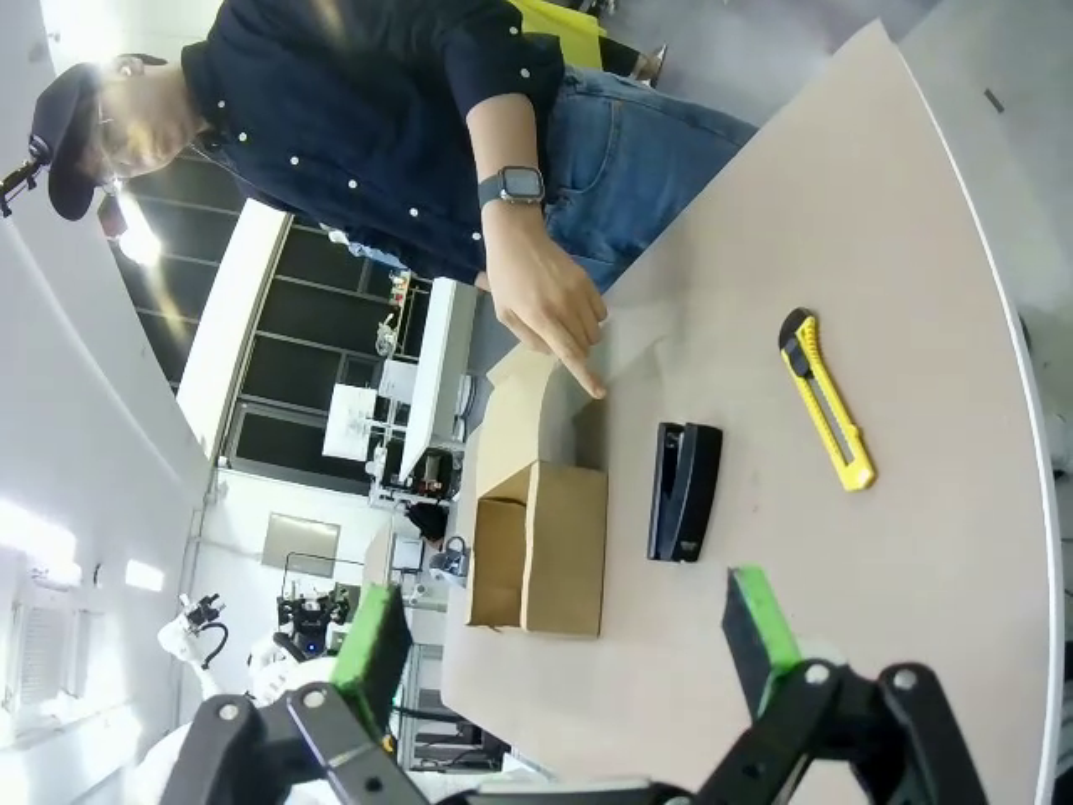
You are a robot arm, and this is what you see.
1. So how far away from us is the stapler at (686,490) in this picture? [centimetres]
46.9 cm.
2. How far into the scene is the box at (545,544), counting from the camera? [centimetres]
61.3 cm.
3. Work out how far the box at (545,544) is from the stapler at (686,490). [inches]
7.7 in.
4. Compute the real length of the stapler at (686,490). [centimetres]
11.2 cm.
